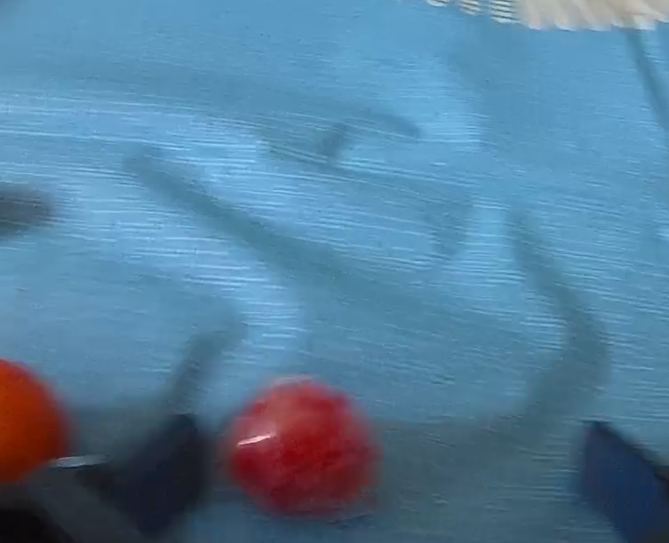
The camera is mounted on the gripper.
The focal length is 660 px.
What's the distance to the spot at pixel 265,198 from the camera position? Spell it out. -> twenty centimetres
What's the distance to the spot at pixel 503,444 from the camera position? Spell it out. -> sixteen centimetres
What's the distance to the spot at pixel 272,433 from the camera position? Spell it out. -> thirteen centimetres
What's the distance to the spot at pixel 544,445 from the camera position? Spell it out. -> sixteen centimetres
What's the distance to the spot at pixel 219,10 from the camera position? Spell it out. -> twenty-seven centimetres
